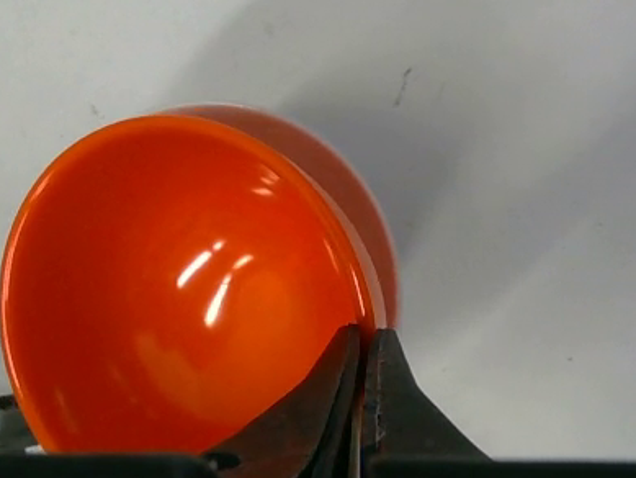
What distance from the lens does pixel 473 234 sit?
0.28 meters

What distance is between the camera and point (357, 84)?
11.40 inches

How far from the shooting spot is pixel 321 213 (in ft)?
0.49

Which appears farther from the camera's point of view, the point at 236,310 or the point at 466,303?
the point at 466,303

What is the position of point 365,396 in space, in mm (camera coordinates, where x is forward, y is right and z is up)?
(104, 8, -26)

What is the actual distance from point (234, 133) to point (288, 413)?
0.09 metres

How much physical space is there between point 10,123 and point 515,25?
0.754ft

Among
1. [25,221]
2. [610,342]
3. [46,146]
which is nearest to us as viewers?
[25,221]

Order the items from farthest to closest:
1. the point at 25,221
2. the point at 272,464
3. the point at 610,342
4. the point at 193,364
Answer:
the point at 610,342 → the point at 193,364 → the point at 25,221 → the point at 272,464

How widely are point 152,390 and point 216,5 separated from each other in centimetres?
17.6

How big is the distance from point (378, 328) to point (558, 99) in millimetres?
185

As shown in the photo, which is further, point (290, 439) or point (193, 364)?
point (193, 364)

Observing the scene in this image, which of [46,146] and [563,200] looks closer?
[563,200]

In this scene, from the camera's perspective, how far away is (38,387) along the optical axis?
0.19m

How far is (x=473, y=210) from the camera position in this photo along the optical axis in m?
0.28

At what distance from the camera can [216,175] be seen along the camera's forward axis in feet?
0.62

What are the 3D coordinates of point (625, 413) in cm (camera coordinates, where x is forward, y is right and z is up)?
(27.4, 13.9, -7.9)

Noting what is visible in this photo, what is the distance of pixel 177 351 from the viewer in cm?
20.7

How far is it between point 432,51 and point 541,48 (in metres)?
0.05

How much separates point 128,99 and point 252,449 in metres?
0.25

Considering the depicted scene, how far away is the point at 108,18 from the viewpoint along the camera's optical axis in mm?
300

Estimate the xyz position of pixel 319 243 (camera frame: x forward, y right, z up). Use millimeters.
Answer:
(191, 1, -1)

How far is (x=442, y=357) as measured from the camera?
283 mm
